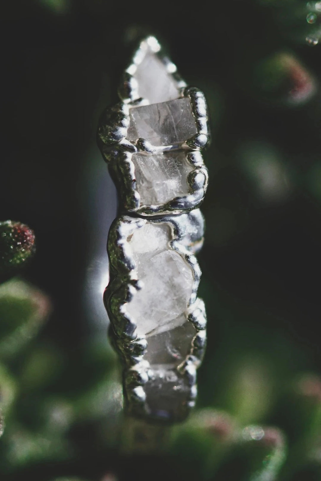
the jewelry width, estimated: 0.5 cm
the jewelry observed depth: 4.2 cm
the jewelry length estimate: 2.0 cm
